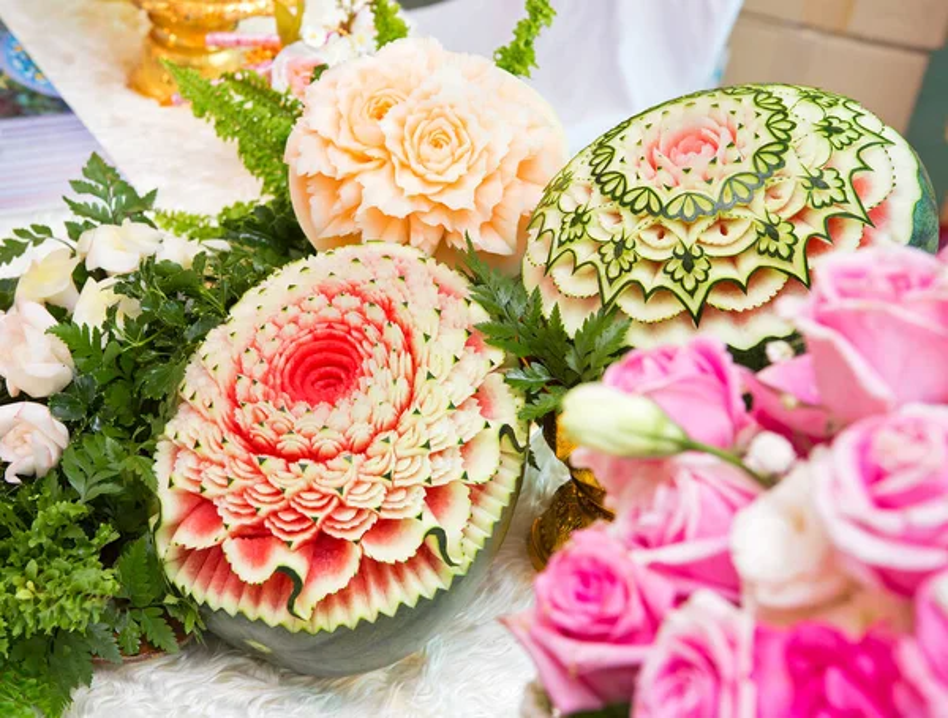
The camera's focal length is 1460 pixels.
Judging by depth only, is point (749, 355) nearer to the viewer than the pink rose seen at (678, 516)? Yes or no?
No.
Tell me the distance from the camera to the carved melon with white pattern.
0.877 meters.
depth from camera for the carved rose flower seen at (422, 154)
1.007 meters.
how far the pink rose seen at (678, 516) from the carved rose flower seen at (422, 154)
0.477 meters.
